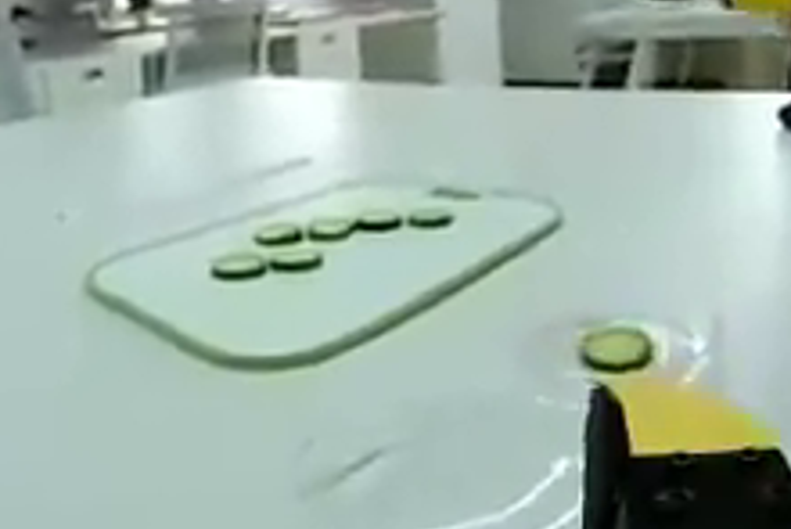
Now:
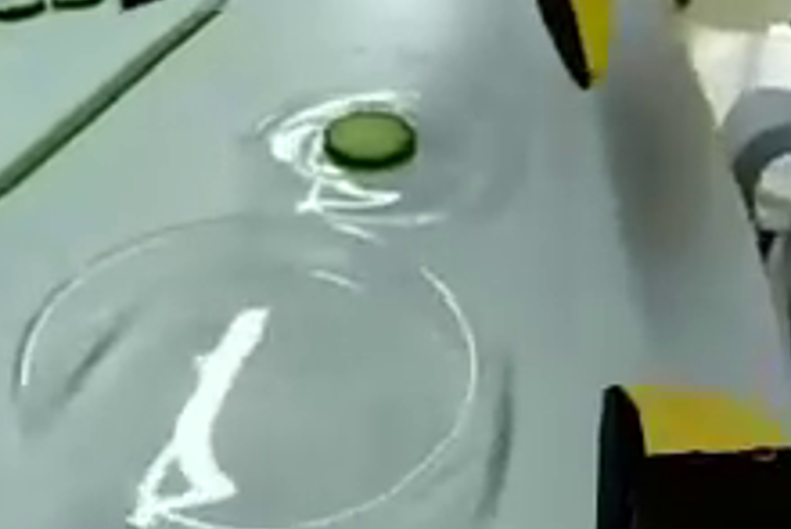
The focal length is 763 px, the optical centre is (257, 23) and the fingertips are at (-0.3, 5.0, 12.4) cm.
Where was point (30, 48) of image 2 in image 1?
[382, 254]
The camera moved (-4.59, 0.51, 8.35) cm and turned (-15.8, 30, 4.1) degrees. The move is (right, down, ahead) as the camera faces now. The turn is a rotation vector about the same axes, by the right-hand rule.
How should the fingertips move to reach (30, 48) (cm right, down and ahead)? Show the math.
In image 1: (382, 254)
Lens distortion: too large to triangulate
Depth by eye ≈ 36.5 cm
Right of the camera ≈ -11.2 cm
Down from the camera ≈ 1.2 cm
From the fingertips = (right, down, depth) − fingertips = (-11.2, 1.2, 36.5) − (-0.3, 5.0, 12.4) = (-10.9, -3.8, 24.1) cm
Between the fingers? no
